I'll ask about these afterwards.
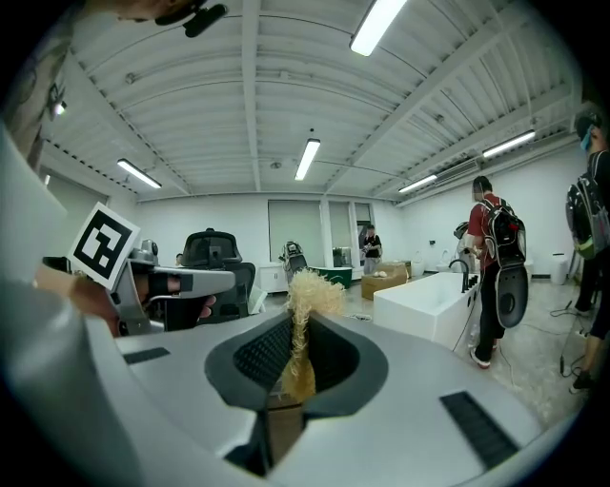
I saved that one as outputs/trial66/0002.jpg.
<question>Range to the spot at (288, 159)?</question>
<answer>8.0 feet</answer>
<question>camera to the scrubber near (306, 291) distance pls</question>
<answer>0.3 feet</answer>
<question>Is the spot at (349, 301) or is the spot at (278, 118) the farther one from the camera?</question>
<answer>The spot at (349, 301)</answer>
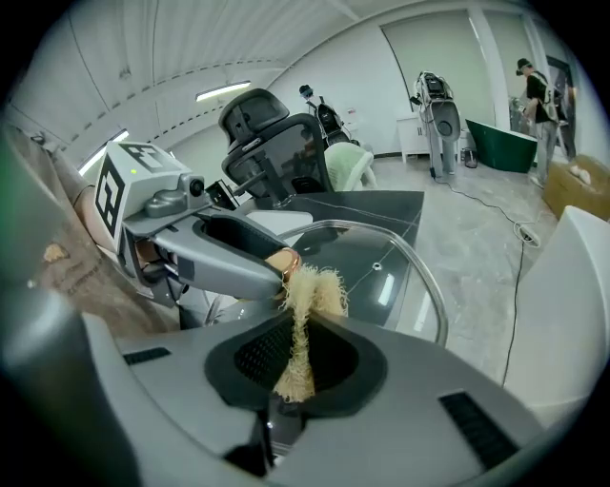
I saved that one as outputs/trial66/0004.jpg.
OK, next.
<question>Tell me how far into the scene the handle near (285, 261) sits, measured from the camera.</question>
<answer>0.4 feet</answer>
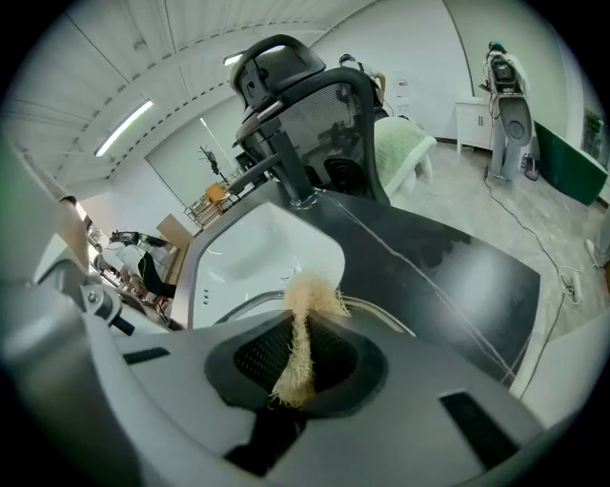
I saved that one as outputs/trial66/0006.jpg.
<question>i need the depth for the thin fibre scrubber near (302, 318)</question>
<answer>0.3 feet</answer>
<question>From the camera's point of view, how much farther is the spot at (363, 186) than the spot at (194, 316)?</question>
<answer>1.0 feet</answer>
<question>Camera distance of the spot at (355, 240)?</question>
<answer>0.6 feet</answer>
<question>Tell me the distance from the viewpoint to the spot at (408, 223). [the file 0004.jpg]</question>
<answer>0.6 feet</answer>
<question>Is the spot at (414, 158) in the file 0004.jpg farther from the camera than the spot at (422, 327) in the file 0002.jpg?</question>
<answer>Yes</answer>
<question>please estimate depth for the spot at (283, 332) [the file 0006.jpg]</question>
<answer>0.3 feet</answer>
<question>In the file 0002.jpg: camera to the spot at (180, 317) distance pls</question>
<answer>0.5 feet</answer>
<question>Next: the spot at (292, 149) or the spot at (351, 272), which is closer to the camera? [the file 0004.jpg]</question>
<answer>The spot at (351, 272)</answer>
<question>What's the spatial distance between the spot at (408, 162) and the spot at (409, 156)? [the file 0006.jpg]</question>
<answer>0.1 feet</answer>
